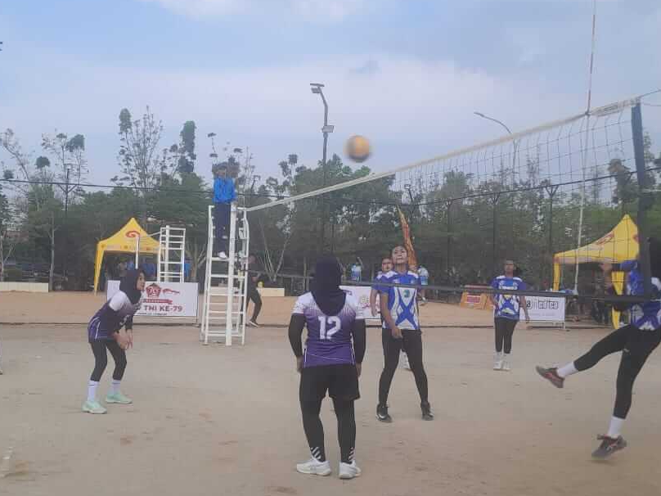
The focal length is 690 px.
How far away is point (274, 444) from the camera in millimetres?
6137

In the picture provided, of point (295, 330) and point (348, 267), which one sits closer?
point (295, 330)

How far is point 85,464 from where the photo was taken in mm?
5328

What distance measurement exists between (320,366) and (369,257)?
9614mm

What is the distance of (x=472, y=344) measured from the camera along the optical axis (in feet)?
49.3

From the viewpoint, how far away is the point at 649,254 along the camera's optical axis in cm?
492

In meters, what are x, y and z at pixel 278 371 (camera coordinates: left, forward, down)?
(0.78, 10.34, 1.84)

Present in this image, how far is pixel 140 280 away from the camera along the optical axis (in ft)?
24.6

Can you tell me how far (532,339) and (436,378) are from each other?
703cm

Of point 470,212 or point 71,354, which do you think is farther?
point 71,354

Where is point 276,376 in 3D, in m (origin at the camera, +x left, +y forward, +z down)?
(0.77, 9.88, 1.83)

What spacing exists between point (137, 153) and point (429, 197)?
34.4 m

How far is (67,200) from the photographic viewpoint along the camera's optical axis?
80.5 feet

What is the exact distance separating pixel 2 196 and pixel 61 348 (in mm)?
14709

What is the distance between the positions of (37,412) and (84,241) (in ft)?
73.3

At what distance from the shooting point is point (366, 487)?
5058mm

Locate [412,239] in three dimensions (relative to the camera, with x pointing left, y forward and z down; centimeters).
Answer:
(-120, 1020, -12)

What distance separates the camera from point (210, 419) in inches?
276

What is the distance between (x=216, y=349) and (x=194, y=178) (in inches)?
1081

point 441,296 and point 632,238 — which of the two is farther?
point 441,296

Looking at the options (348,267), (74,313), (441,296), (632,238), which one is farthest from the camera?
(441,296)

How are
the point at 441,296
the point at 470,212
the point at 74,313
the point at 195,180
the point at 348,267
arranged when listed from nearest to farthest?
the point at 470,212, the point at 348,267, the point at 74,313, the point at 441,296, the point at 195,180

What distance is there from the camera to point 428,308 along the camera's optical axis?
25.5 m
